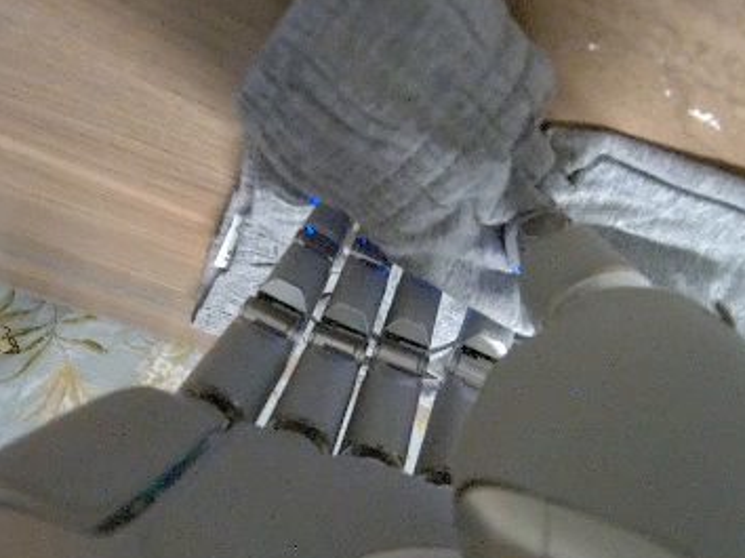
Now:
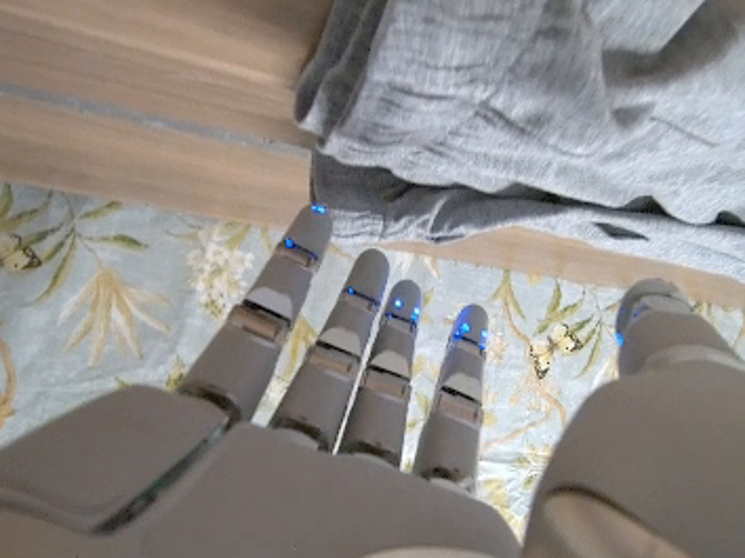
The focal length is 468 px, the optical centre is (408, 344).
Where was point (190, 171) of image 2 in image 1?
[145, 317]
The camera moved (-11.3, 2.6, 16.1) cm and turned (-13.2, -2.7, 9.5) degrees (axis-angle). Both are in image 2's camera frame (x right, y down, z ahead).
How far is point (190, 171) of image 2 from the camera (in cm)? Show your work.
In image 1: (145, 317)
Lens distortion: small, but non-square pixels can throw off triangulation
Depth by eye ≈ 38.8 cm
